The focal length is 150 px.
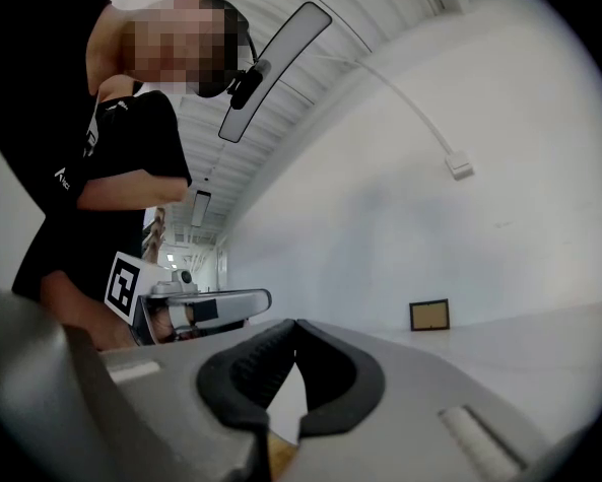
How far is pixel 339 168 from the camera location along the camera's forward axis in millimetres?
973

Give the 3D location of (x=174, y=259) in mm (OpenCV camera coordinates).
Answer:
(-4236, 616, 4204)

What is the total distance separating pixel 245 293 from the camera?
16.1cm

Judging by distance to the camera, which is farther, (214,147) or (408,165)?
(214,147)

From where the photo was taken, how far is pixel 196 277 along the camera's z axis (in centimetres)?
491.0

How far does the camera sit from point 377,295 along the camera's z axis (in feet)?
2.216

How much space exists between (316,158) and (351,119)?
1.362ft

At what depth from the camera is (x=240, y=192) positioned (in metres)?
2.790

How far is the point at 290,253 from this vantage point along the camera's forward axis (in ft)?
4.188

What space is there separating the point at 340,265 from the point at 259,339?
83.9 centimetres

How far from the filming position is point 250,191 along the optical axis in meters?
2.392

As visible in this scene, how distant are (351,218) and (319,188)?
39.9 cm

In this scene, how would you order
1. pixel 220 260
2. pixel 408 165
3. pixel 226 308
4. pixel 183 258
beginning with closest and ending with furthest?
pixel 226 308
pixel 408 165
pixel 220 260
pixel 183 258

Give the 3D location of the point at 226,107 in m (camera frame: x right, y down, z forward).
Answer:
(-0.790, -1.456, 1.235)

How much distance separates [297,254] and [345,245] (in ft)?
1.461

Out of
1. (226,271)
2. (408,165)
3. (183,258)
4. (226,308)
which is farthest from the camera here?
(183,258)

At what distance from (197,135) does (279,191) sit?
1.352 meters

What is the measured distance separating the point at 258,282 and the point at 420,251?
5.188ft

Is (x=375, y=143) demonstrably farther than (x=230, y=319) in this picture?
Yes

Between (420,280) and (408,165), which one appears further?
(408,165)

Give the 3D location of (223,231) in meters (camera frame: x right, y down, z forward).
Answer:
(-1.994, -0.238, 3.694)

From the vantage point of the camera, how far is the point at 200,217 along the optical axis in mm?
2777

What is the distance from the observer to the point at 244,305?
157 mm
